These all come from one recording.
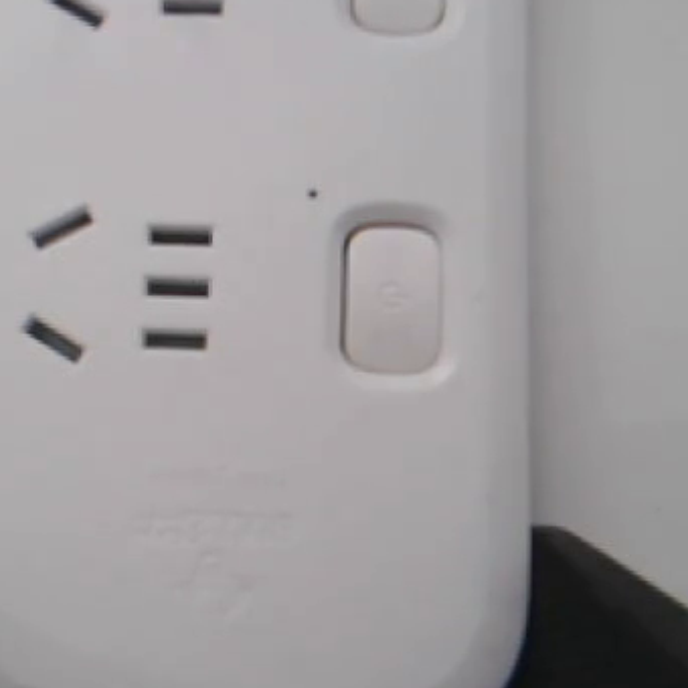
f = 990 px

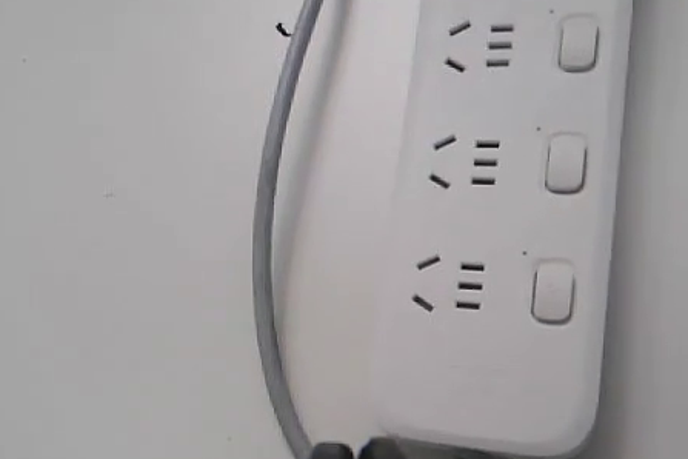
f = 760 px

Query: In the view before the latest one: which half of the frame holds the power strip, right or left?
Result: left
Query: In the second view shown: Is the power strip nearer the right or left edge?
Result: right
